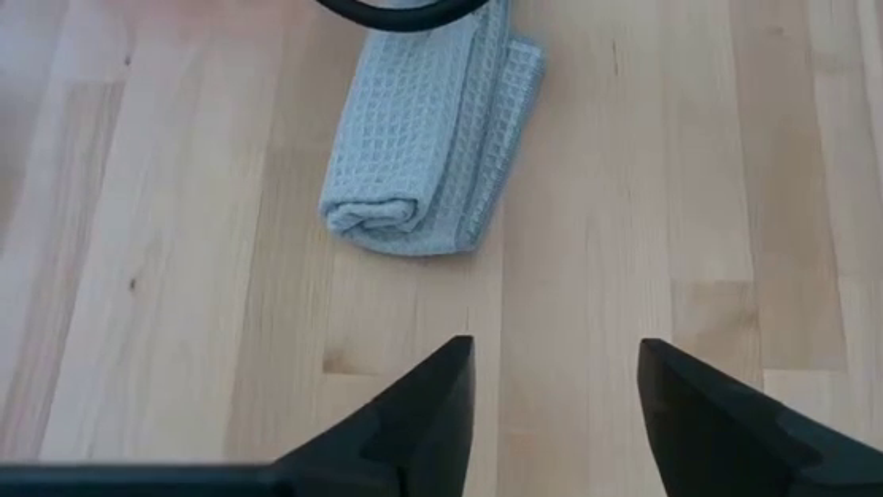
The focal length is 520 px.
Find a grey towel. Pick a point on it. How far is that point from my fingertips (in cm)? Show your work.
Where the fingertips would meet: pixel (558, 376), depth ≈ 10.9 cm
Grey towel: pixel (447, 81), depth ≈ 27.0 cm
Forward = object depth − fingertip depth = 27.0 − 10.9 = 16.1 cm
Right of the fingertips ≈ -4.2 cm
Down from the fingertips ≈ -12.6 cm
Distance = √(forward² + right² + down²) = √(16.1² + (-4.2)² + (-12.6)²) = 20.9 cm
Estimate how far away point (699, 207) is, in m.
0.29
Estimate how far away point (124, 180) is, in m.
0.30
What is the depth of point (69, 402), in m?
0.27
